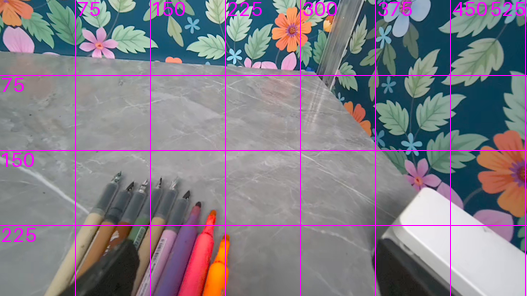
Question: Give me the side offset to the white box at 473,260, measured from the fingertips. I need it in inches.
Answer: right 6.3 inches

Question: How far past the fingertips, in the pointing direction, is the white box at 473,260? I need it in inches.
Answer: 1.9 inches

